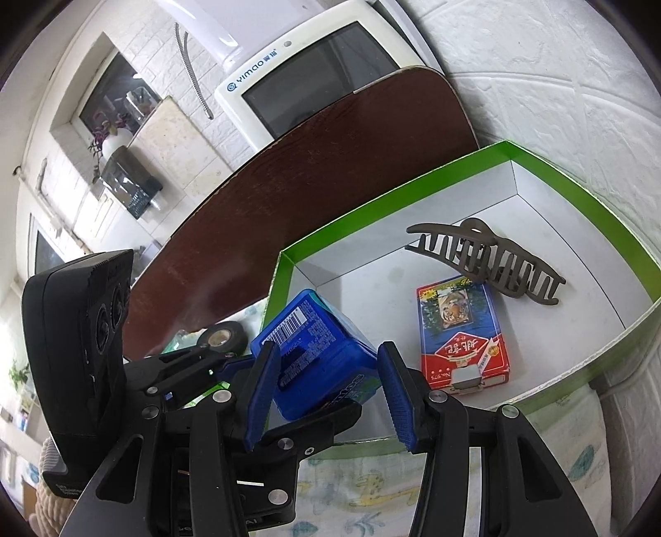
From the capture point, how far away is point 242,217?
0.857 feet

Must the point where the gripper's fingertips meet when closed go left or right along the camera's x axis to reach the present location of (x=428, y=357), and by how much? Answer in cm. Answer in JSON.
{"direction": "right", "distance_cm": 6.6}

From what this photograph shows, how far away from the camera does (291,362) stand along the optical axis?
12.1 centimetres

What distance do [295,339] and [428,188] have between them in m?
0.189

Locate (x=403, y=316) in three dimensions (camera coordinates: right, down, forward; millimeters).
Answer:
(65, 30, 215)

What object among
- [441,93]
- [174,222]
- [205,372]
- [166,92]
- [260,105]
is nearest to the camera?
[205,372]

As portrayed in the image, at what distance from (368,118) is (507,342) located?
0.215 meters

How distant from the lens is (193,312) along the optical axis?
1.198ft

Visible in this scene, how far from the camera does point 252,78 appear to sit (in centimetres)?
20.6

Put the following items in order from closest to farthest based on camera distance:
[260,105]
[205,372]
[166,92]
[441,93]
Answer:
1. [205,372]
2. [441,93]
3. [260,105]
4. [166,92]

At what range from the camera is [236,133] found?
639 mm

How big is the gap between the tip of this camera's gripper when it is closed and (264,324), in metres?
0.099

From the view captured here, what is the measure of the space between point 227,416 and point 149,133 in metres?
0.934

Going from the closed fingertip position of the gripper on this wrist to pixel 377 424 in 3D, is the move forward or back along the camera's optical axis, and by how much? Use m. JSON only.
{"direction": "forward", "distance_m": 0.034}

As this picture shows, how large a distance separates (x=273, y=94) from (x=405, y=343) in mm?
282

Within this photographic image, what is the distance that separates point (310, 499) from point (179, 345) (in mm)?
314

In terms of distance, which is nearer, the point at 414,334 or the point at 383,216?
the point at 414,334

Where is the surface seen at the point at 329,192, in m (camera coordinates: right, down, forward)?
(0.000, -0.089, 0.243)

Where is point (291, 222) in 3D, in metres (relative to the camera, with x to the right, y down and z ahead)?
(-0.039, -0.064, 0.265)

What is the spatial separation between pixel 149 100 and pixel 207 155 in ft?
1.096

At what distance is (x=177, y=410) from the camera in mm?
70

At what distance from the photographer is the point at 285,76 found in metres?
0.205

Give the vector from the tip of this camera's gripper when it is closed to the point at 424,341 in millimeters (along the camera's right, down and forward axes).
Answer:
(66, 5, 39)

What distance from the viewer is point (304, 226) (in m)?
0.268

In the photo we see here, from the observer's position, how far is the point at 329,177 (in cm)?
23.2

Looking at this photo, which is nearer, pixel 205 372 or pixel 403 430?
pixel 403 430

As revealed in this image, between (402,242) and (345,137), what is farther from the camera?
(402,242)
